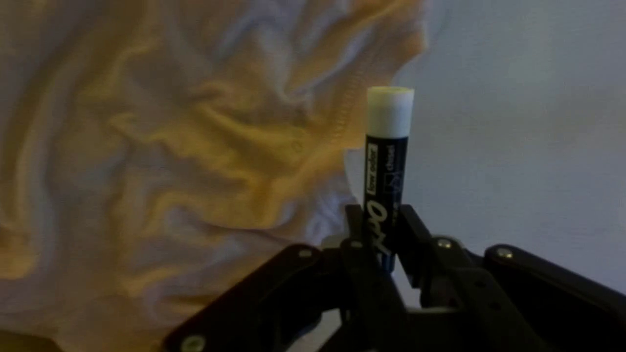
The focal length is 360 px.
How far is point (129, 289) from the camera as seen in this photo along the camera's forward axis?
0.843ft

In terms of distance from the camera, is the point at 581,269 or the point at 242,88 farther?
the point at 581,269

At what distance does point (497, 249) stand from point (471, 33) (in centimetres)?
13.8

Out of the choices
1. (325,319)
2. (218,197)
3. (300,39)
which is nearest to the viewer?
(300,39)

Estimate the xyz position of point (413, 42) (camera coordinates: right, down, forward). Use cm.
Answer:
(5.7, -7.7, 20.4)

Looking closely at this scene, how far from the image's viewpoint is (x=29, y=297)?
0.26 meters

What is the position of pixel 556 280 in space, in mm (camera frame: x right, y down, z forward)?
(71, 30, 105)

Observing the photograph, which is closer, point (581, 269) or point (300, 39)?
point (300, 39)

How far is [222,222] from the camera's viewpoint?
242mm

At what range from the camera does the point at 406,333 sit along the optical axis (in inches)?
3.02

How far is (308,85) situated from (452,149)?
9.9 centimetres

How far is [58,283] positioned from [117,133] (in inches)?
4.83

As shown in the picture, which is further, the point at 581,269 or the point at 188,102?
the point at 581,269

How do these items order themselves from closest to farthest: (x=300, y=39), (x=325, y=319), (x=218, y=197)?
(x=300, y=39)
(x=218, y=197)
(x=325, y=319)

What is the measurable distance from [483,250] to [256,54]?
19.9cm

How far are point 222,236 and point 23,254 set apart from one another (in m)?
0.13

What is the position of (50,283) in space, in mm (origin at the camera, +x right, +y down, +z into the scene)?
(-187, 75, 255)

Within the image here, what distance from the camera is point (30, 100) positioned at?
0.22 m

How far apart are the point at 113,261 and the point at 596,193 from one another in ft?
1.08

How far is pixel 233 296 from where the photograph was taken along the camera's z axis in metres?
0.10

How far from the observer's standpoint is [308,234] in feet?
0.80

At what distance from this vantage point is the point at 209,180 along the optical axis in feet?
0.77

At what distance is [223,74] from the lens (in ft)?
0.69
